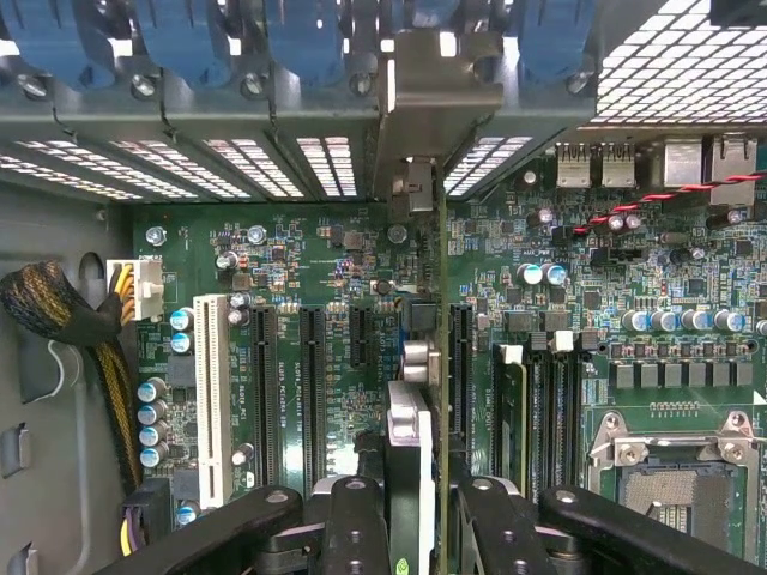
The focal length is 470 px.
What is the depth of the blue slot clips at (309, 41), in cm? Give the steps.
Actual size ≈ 1.2 cm
Edges: (268, 45), (342, 39)
Apparent size = √((342 - 268)² + (45 - 39)²) = 74 px
Distance from the camera = focal length · actual size / apparent size = 470 · 1.2 / 74 = 7.6 cm
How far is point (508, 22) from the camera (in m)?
0.082
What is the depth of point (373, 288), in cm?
19.9
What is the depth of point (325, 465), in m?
0.201
